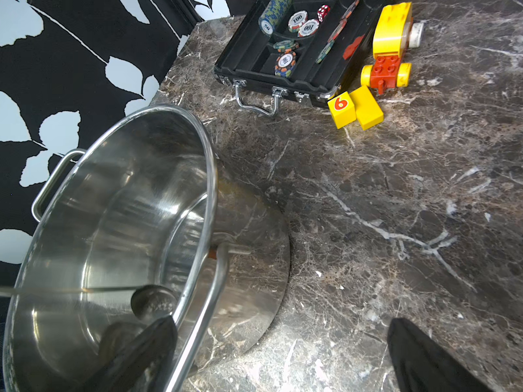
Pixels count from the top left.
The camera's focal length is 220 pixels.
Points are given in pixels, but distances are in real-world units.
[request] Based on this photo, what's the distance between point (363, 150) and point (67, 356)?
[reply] 39.8 centimetres
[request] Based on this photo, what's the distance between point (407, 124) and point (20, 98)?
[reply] 73.2 centimetres
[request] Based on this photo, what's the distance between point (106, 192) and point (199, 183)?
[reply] 11.4 centimetres
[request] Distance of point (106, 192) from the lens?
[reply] 30.2 centimetres
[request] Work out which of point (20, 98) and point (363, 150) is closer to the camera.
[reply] point (363, 150)
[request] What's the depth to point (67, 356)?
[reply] 23.4 centimetres
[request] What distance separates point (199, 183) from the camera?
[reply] 33.3 centimetres
